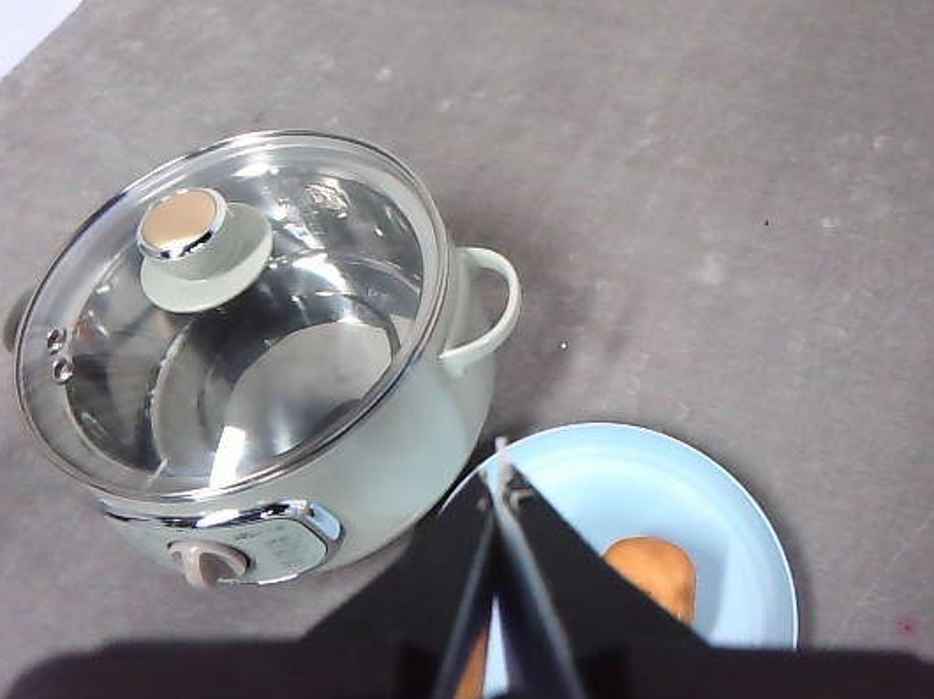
the lid at (235, 330) - width: 235 millimetres.
sensor-to-plate at (619, 479) distance: 466 millimetres.
